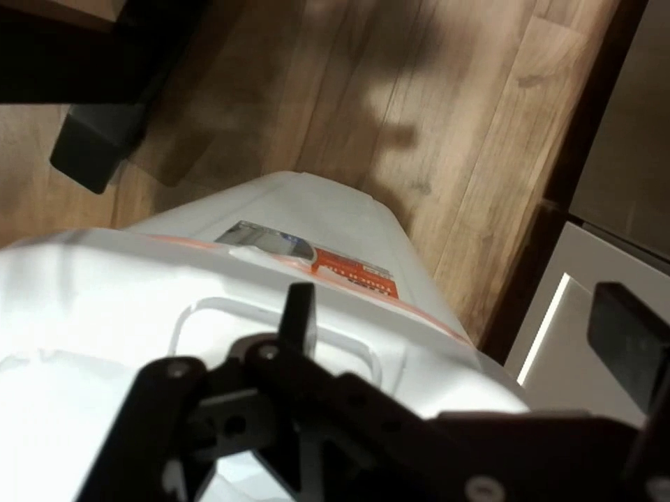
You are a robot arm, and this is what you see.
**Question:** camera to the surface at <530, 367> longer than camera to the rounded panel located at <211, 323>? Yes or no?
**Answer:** yes

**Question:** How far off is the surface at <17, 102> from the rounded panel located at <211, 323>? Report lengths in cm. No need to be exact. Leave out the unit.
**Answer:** 36

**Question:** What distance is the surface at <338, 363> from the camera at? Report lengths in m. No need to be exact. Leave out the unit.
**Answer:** 0.21

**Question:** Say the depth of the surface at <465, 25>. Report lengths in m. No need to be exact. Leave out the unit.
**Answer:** 0.68

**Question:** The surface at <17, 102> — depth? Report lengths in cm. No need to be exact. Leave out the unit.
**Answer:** 44

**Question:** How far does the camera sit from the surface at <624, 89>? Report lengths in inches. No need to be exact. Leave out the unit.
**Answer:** 22

